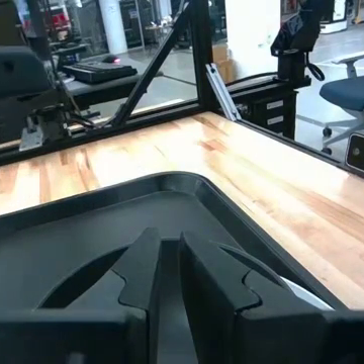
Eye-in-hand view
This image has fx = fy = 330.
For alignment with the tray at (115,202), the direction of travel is left.
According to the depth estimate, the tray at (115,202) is 46.4cm from the camera.
